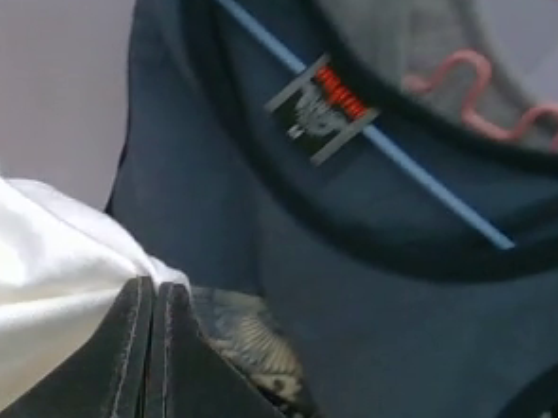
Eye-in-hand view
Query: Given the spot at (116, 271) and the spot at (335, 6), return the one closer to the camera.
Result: the spot at (116, 271)
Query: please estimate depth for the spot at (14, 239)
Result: 156 millimetres
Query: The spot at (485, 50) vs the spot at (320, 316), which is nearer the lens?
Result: the spot at (485, 50)
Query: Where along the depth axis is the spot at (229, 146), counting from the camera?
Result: 400 millimetres
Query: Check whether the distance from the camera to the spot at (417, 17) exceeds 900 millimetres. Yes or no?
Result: no
